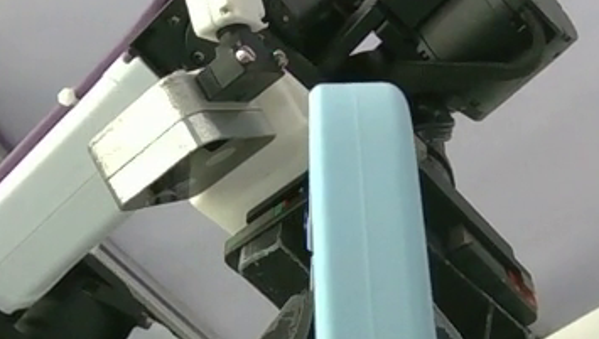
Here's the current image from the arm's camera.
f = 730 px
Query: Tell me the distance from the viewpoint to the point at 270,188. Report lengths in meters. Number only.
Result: 0.247
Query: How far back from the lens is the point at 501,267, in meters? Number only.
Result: 0.259
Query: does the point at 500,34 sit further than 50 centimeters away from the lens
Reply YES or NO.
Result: NO
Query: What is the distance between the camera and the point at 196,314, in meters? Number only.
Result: 0.829
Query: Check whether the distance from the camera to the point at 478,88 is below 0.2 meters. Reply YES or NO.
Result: NO
